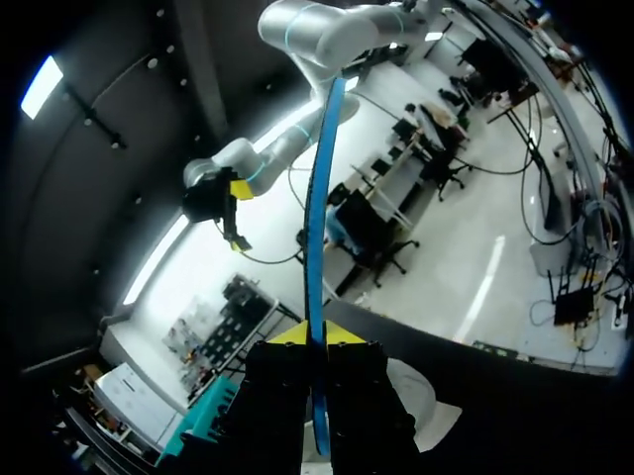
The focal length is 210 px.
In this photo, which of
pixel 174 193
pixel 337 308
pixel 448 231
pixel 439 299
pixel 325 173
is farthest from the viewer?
pixel 174 193

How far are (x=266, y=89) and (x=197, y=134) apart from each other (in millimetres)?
1452

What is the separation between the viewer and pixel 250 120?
2.922 meters

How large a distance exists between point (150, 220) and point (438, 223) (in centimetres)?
396.5

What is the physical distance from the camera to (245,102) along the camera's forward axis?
2.749 m

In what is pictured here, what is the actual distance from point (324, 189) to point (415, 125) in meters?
4.748

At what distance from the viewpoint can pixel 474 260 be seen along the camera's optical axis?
1.203 meters

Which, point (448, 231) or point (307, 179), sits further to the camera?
point (307, 179)

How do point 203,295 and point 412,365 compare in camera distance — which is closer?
point 412,365

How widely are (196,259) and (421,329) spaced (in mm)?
3035

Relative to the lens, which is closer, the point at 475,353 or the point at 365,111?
the point at 475,353

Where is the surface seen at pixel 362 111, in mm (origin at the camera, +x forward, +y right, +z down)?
(3644, 917, -2720)

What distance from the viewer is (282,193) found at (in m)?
3.135

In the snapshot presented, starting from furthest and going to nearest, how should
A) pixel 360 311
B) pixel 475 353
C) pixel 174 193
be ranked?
1. pixel 174 193
2. pixel 360 311
3. pixel 475 353

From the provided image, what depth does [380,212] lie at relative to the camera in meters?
3.035

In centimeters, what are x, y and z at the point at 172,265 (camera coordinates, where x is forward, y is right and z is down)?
(275.5, -231.4, 36.6)

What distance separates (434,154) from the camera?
2.659 m

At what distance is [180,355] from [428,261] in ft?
12.380

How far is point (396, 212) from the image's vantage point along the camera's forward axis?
2887 millimetres

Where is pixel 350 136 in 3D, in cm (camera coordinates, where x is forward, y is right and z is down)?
(348.4, 60.1, -197.5)

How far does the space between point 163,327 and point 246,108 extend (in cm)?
393.8

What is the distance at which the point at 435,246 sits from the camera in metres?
1.816

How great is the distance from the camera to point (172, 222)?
2410 millimetres
